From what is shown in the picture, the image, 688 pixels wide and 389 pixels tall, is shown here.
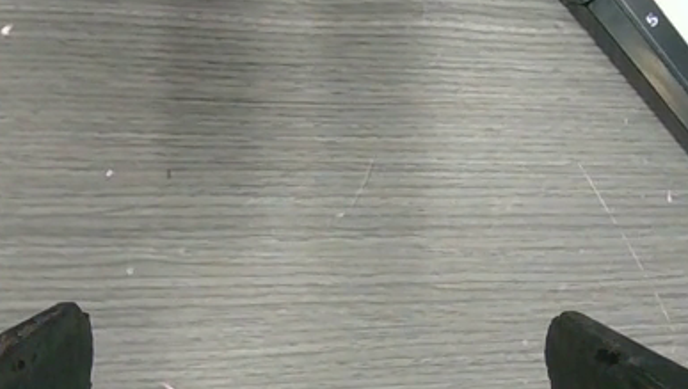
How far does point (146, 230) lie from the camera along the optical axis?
221 mm

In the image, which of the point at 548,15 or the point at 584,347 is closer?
the point at 584,347

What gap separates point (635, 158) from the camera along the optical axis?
243 mm

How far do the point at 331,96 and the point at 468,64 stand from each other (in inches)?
1.60

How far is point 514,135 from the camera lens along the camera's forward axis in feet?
0.765

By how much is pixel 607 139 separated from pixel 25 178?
0.564 feet

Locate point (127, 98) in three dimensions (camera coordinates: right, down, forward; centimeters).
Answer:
(-5.9, -2.6, 20.9)

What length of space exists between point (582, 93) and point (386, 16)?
65 mm

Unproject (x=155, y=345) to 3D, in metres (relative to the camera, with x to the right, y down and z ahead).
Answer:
(-0.058, 0.046, 0.233)

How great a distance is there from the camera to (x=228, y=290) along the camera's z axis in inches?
9.11

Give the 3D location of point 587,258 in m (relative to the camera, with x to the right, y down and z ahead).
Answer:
(0.079, 0.021, 0.251)

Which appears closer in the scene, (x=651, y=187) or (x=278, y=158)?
(x=278, y=158)

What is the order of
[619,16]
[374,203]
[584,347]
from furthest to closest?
[374,203]
[619,16]
[584,347]

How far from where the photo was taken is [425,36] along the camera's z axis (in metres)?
0.219

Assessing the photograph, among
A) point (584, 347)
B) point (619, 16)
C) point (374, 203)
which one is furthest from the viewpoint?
point (374, 203)

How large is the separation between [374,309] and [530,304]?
0.053m

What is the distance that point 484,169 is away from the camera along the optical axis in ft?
0.770

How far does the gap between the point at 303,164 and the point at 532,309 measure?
0.093 meters

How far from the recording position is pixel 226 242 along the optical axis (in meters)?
0.227

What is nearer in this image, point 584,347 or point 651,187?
point 584,347

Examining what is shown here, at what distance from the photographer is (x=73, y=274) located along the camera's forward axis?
221 millimetres

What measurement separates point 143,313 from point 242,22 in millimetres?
91

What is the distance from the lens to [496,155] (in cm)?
23.4
